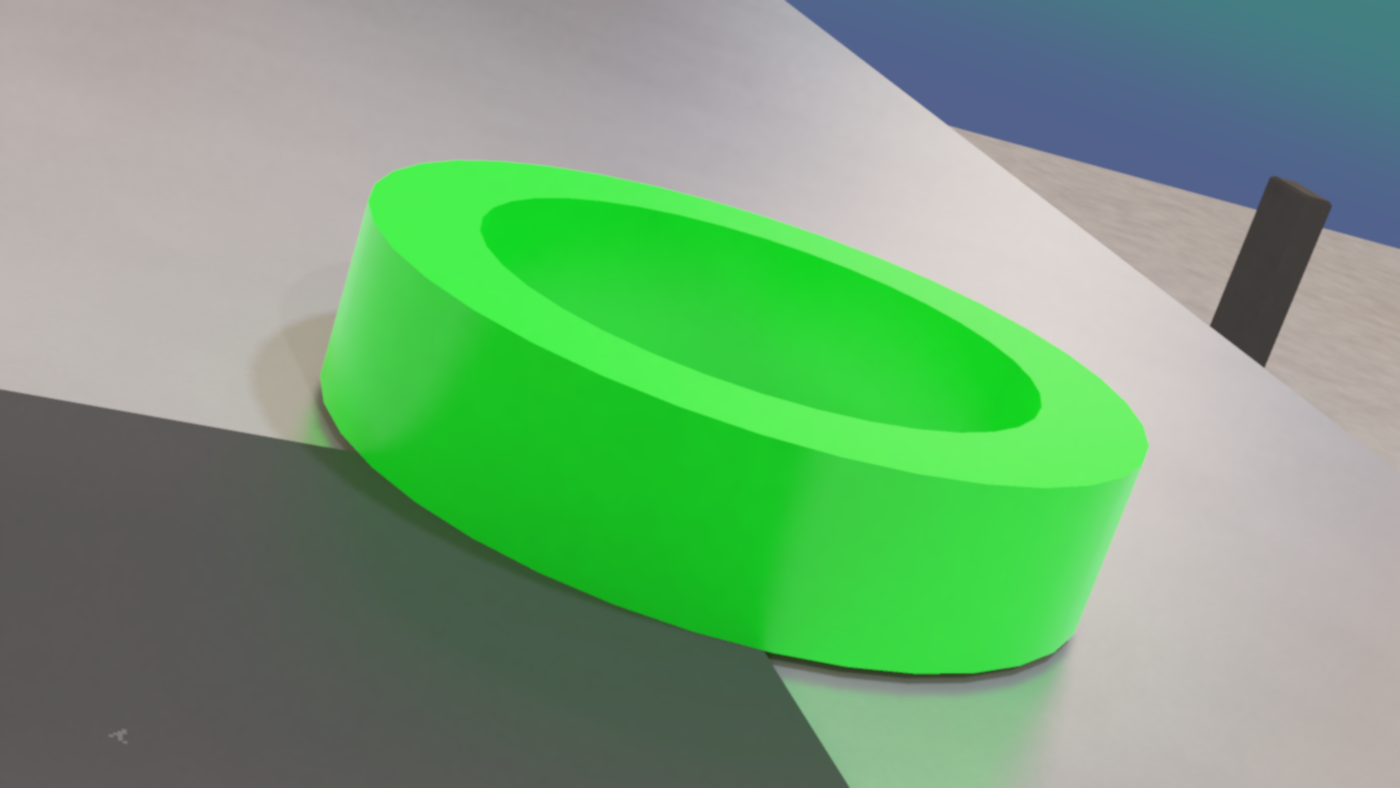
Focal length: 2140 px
pixel <406, 678> distance to camera:
20.4 centimeters
pixel <530, 553> camera range:
23.7 centimeters
pixel <530, 553> → pixel <419, 461> length:
1.8 centimeters
